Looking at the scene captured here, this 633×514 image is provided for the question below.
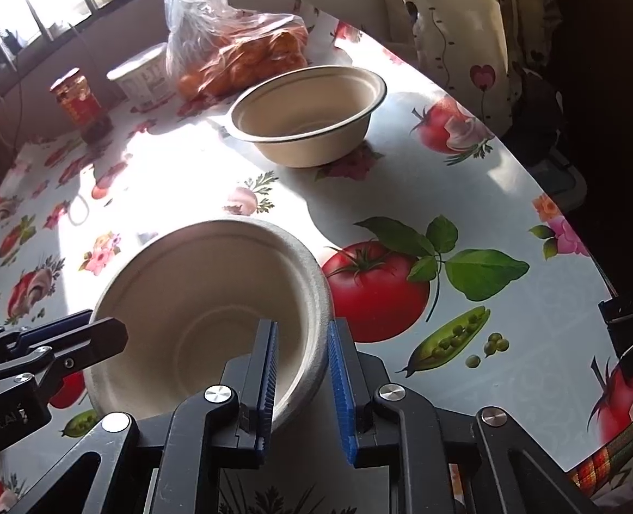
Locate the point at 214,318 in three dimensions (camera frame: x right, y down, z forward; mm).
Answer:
(-60, 37, 188)

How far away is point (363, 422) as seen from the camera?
0.242ft

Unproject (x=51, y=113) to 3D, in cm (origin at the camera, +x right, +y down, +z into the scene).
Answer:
(-64.4, -34.7, 57.1)

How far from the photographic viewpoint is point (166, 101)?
0.475 meters

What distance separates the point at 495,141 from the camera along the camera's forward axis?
0.221 m

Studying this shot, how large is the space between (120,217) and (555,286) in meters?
0.376

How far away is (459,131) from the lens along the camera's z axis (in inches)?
9.65

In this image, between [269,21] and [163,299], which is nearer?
[163,299]

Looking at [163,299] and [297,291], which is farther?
[163,299]

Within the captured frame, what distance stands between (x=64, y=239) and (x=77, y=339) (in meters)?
0.273

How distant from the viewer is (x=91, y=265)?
0.271 metres

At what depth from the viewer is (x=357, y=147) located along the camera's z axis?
0.272 m

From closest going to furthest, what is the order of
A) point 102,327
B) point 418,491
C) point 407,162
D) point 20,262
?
point 418,491, point 102,327, point 407,162, point 20,262

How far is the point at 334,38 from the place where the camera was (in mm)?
411

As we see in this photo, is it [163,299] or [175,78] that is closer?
[163,299]

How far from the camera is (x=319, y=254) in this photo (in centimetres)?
21.6

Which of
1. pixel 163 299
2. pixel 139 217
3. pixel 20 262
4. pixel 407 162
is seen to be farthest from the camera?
pixel 20 262

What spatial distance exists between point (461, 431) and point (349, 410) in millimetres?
29

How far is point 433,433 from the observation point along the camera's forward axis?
0.064 m

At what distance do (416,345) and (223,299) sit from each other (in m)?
0.111

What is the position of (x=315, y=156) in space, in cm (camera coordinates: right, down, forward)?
(0.0, -7.2, 23.5)

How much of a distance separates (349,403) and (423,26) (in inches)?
21.02

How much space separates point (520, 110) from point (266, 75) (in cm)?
45.3
